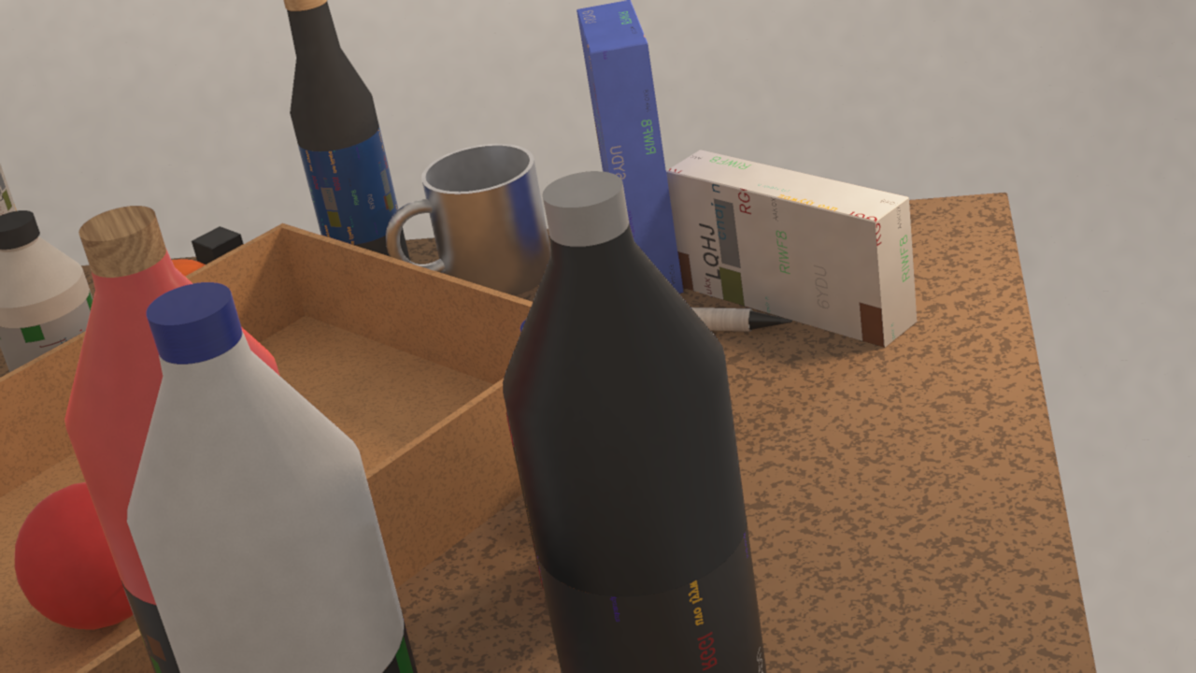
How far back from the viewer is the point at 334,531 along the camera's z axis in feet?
2.031

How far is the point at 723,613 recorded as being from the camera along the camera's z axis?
2.272 feet

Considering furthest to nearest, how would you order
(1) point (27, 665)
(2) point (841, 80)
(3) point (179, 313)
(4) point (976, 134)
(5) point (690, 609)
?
(2) point (841, 80) > (4) point (976, 134) > (1) point (27, 665) > (5) point (690, 609) > (3) point (179, 313)

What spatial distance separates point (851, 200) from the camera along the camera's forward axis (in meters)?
1.080

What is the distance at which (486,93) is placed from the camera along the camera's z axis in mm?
3483

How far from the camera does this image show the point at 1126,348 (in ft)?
7.634

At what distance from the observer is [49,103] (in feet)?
12.537

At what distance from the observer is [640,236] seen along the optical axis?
1.173 metres

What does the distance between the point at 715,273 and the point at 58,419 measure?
1.457 ft

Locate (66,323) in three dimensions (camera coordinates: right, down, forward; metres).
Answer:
(-0.344, -0.008, 1.114)

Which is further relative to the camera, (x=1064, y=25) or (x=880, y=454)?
(x=1064, y=25)

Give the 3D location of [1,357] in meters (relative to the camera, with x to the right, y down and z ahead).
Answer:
(-0.440, 0.016, 1.269)

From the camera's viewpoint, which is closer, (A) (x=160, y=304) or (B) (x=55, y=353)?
(A) (x=160, y=304)

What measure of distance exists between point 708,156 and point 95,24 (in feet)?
11.266

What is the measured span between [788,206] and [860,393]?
13.1cm

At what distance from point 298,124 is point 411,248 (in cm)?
15.3

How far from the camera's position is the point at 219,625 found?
61.8 cm
